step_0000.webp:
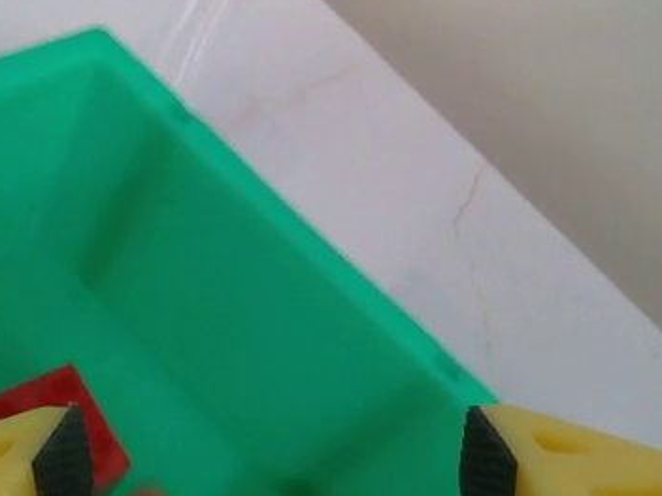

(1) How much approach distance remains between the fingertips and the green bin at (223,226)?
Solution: around 3.7 in
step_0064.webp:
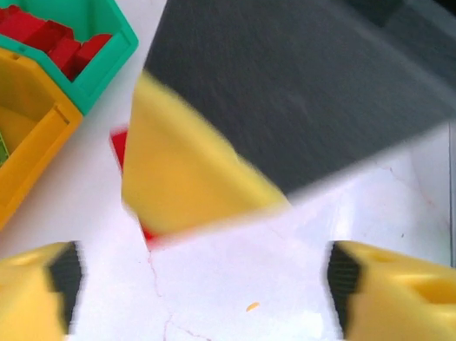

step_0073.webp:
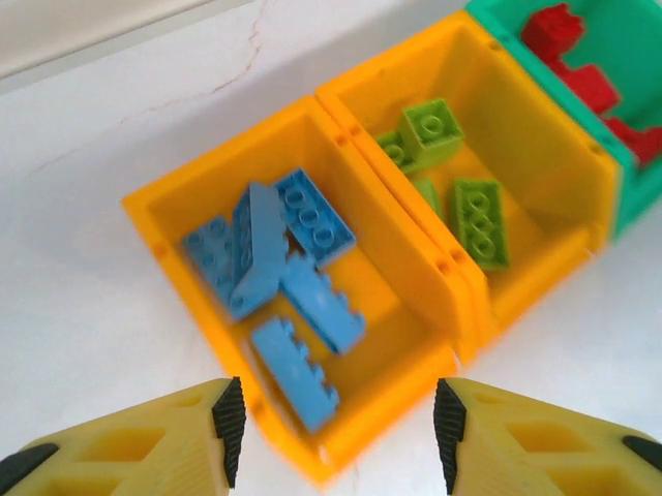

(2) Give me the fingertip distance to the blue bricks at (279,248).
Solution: around 5.7 in
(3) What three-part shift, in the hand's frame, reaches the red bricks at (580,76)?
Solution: right: 6.7 in, up: 2.3 in, forward: 9.2 in
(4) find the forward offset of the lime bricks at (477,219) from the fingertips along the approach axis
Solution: around 7.5 in
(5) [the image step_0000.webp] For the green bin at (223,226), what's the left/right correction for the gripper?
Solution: left: 0.5 in
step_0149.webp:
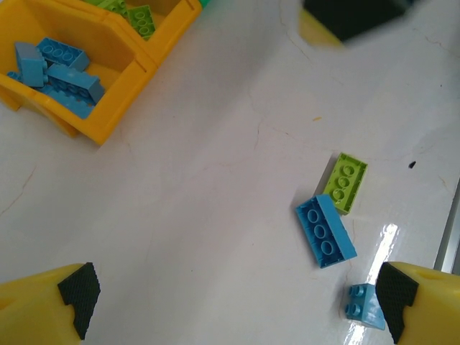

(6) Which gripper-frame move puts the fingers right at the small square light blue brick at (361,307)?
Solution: right: 4.3 in, down: 5.3 in, forward: 3.7 in
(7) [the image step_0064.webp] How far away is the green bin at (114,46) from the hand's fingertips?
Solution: around 12.2 in
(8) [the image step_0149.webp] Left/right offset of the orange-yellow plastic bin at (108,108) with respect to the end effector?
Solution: left: 5.4 in
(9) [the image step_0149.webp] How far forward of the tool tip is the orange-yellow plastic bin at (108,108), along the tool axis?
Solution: around 9.3 in
